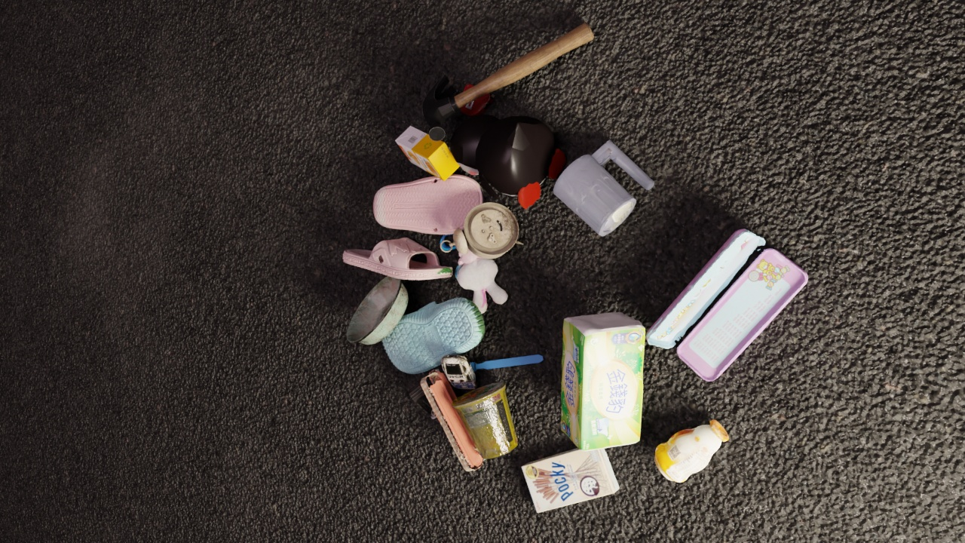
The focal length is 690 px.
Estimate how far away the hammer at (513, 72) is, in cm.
115.1
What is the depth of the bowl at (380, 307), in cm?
129.1
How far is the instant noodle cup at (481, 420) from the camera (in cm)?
118.9
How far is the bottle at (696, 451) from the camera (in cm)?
102.4
